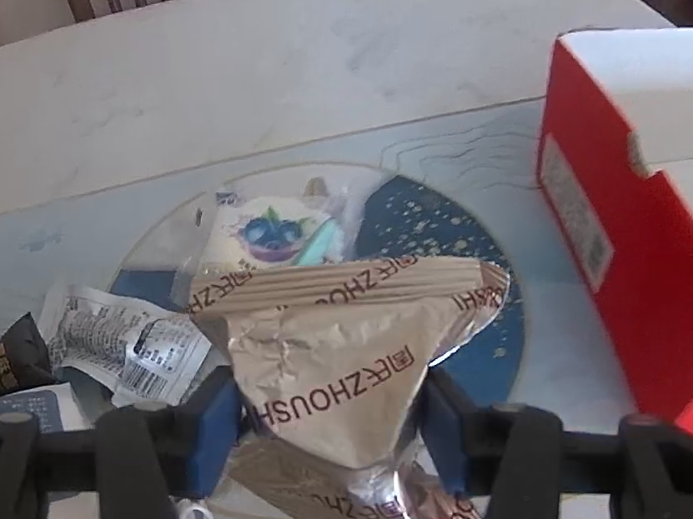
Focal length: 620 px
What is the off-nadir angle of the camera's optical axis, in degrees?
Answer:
41
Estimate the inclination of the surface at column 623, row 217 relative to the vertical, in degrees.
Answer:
0
